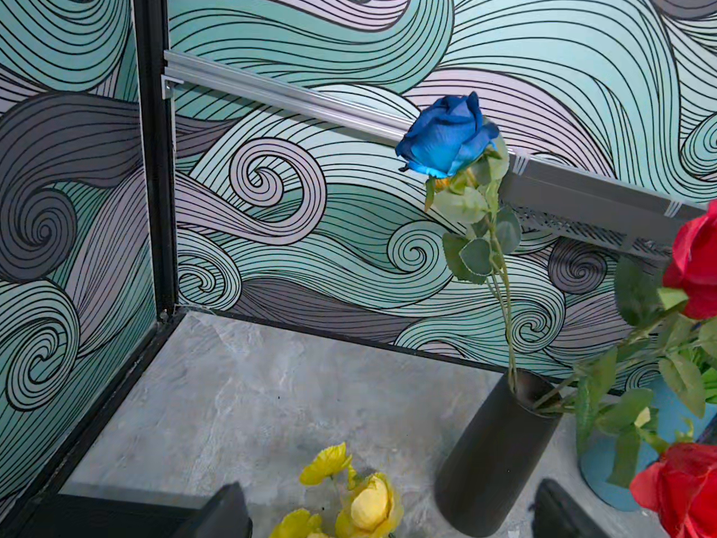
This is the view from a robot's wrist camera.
Query: Q: in the end effector's frame, how should the end effector translate to align with the big yellow rose at (371,516)? I need it in cm. Roughly is fine. Answer in a sentence.
Result: In the wrist camera view, aligning the jaws with the big yellow rose at (371,516) takes a move of 2 cm to the left and 33 cm down.
Query: How much further along its pointing direction must the tool tip go to reach the level of the black vase at (487,469)? I need it in cm. Roughly is fine. Answer in a sentence.
Result: The gripper's remaining advance to be level with the black vase at (487,469) is 24 cm.
Query: Which way, and how far, should the hand shift sideways to be centered on the black vase at (487,469)? I need it in cm. Roughly is fine. Answer in a sentence.
Result: The off-center distance of the black vase at (487,469) from the gripper centerline is 12 cm to the right.
